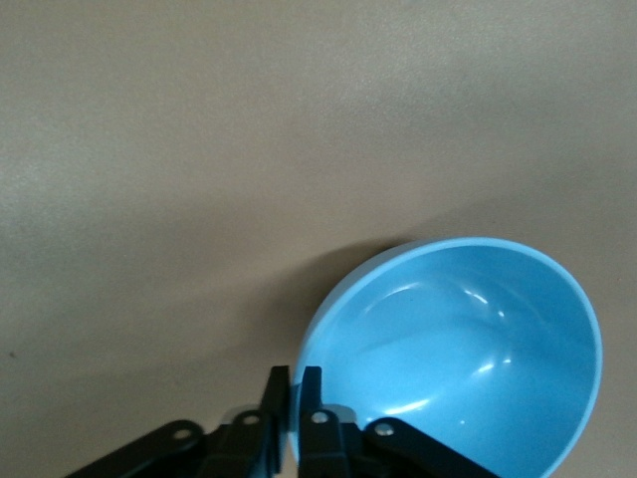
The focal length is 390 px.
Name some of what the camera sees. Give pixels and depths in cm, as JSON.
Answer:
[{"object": "blue bowl", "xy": [458, 350], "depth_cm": 19.8}]

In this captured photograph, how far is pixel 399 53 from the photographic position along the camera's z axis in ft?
0.567

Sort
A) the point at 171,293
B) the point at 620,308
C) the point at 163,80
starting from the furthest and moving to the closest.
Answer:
1. the point at 620,308
2. the point at 171,293
3. the point at 163,80

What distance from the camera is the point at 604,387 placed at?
0.238 m

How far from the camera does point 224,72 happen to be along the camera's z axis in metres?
0.164

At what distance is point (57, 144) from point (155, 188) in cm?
4.2

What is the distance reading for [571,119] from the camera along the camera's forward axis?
0.633 feet

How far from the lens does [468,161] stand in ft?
0.622

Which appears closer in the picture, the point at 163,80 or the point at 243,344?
the point at 163,80

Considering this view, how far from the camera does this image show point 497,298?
18.7 cm

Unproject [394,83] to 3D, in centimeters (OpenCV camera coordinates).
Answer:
(3.3, -7.3, 17.6)

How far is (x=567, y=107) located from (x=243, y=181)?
0.539ft

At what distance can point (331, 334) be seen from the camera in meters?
0.184

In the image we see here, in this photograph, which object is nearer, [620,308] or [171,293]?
[171,293]

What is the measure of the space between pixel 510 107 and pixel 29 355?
10.14 inches

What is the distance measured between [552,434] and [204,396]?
16.5cm

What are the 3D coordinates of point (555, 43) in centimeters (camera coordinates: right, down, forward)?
(11.2, -9.6, 18.3)

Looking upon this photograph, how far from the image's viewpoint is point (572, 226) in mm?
207
